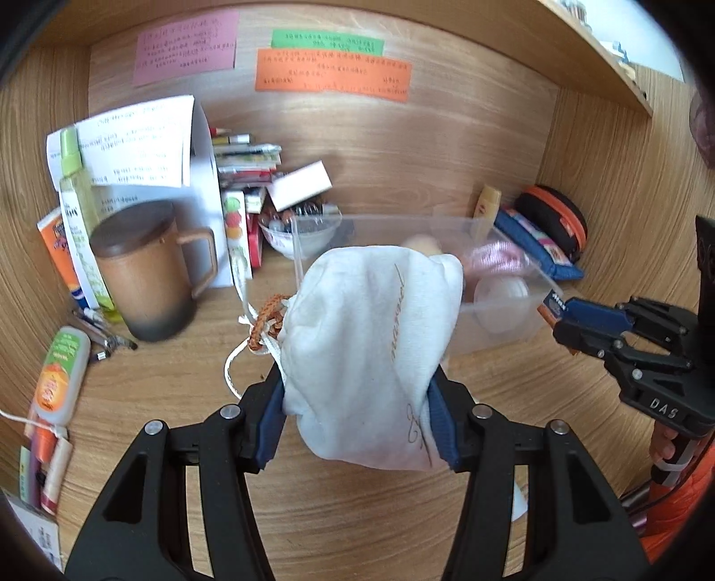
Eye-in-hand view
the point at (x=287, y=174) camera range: 0.296 metres
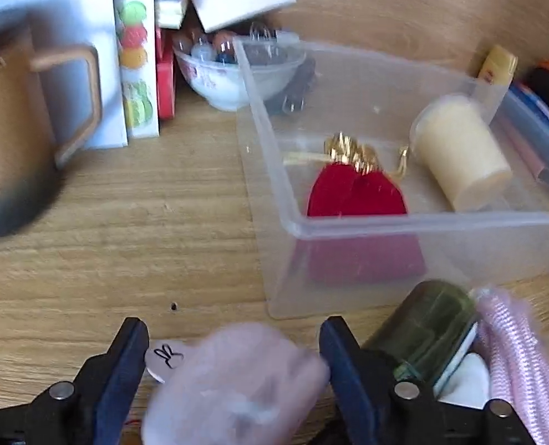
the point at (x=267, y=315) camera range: 0.160 metres
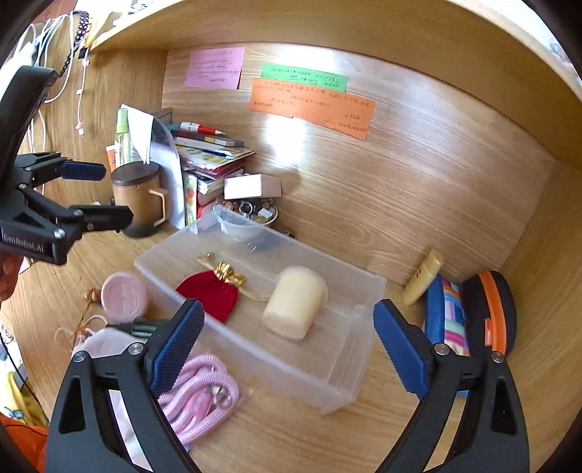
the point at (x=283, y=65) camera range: 0.282 metres
